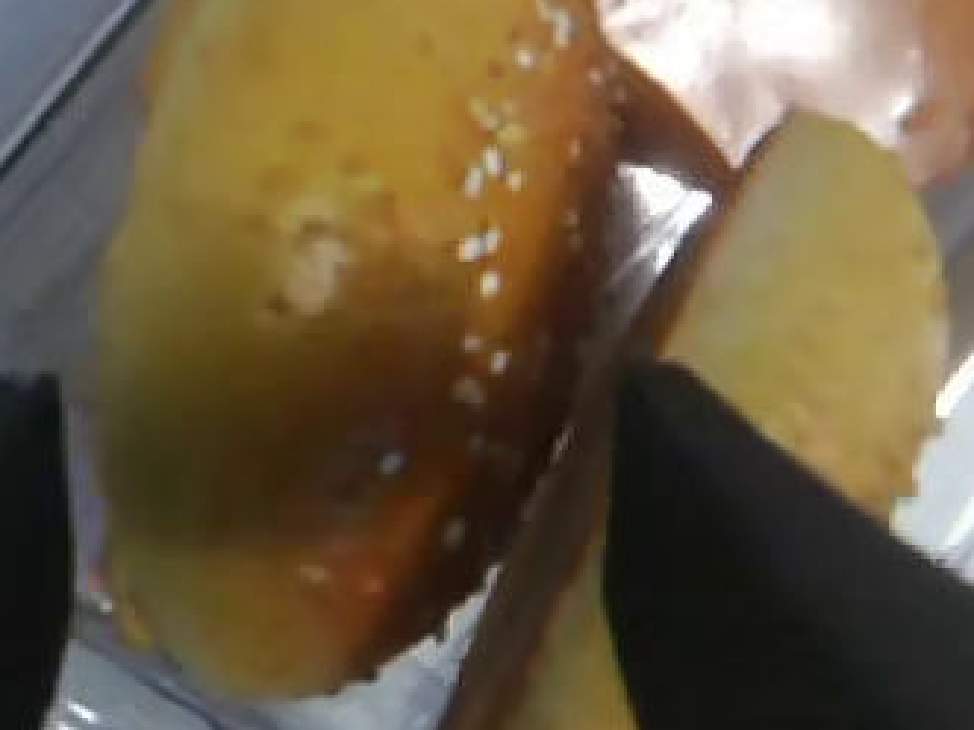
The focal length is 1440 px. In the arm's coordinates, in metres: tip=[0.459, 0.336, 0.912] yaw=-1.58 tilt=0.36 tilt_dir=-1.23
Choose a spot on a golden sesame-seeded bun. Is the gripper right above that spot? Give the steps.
Golden sesame-seeded bun: pixel (357, 263)
Where the gripper would land: (333, 520)
Error right in the image ≈ 0.002 m
Error up in the image ≈ 0.022 m
Image right, in the arm's axes = (cos(yaw), sin(yaw)) = (cos(-1.58), sin(-1.58)) = (-0.009, -1.000)
Image up, in the arm's axes = (-sin(yaw), cos(yaw)) = (1.000, -0.009)
Move = error right × image right + error up × image up = 0.002 × (-0.009, -1.000) + 0.022 × (1.000, -0.009) = (0.022, -0.002) m
Target = tip + move = (0.459, 0.336) + (0.022, -0.002) = (0.481, 0.334) m
Length of the move = √(0.022² + (-0.002)²) = 0.022 m
Lined up (within 0.02 m)? 0.022 ≥ 0.02, so no
